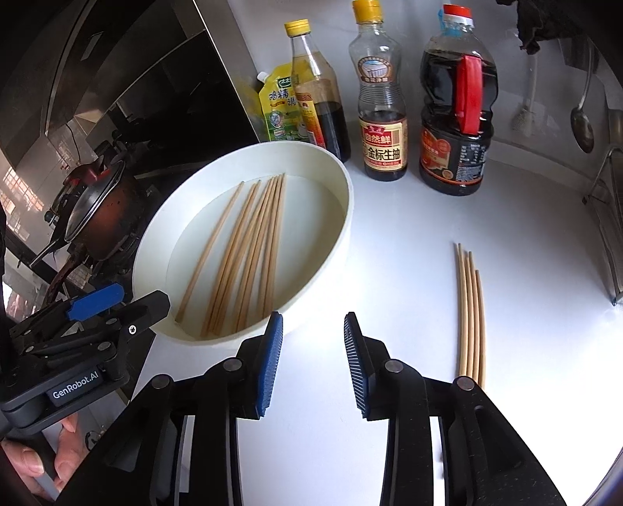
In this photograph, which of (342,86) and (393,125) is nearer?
(393,125)

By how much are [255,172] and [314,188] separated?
0.109 meters

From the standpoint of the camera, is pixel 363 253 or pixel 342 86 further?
pixel 342 86

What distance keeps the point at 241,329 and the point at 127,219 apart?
0.307 meters

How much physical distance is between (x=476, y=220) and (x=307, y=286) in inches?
9.67

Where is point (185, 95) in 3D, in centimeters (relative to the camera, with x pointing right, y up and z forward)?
(-26.4, 35.3, 35.0)

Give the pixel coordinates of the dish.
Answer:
[342,218]

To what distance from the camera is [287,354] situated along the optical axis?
0.233m

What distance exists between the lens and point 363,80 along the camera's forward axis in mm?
210

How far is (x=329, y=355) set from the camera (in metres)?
0.223

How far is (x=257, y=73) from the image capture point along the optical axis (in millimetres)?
341

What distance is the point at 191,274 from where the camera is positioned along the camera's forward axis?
291mm

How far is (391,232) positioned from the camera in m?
0.279

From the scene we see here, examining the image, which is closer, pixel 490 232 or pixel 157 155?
pixel 490 232

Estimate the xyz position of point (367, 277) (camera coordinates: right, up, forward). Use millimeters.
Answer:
(60, -14, 257)

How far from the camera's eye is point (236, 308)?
243mm

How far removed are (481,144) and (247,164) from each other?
0.333m

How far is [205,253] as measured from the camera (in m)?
0.297
